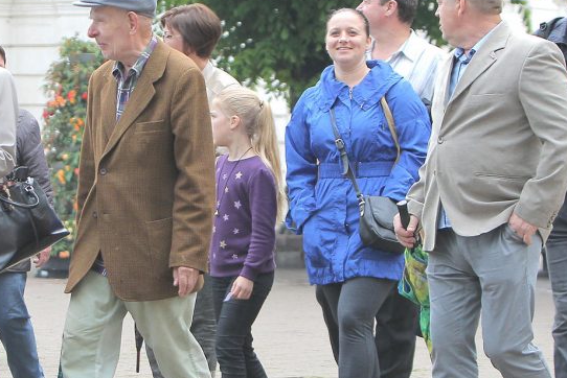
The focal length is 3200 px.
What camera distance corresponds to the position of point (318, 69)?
4199 cm

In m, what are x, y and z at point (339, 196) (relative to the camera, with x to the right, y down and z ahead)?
(0.25, 0.03, 14.05)

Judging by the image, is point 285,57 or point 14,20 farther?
point 14,20

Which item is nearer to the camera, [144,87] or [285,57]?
[144,87]

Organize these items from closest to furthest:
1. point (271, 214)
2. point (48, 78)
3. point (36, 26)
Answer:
point (271, 214)
point (48, 78)
point (36, 26)

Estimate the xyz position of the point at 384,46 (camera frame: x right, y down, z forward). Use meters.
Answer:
(0.48, -0.69, 15.36)

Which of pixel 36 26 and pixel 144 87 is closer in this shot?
pixel 144 87

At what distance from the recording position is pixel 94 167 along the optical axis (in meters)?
12.8

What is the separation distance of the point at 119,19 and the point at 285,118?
4380cm

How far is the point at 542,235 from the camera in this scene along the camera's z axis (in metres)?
12.3

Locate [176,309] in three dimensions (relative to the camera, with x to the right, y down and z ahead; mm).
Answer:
(-414, 467, 12338)

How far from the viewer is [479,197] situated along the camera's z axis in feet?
40.0

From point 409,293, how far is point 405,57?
72.6 inches

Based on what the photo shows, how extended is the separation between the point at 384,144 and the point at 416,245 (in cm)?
79

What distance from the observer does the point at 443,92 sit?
501 inches

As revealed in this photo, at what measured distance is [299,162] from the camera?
14574 millimetres

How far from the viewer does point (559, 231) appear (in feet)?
47.1

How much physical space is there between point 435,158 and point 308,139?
79.3 inches

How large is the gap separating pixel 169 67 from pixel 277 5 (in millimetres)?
28211

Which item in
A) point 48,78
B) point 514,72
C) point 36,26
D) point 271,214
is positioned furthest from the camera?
point 36,26

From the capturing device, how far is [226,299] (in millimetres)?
14723

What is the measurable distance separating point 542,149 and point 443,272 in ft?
2.70

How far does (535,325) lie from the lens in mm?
27306
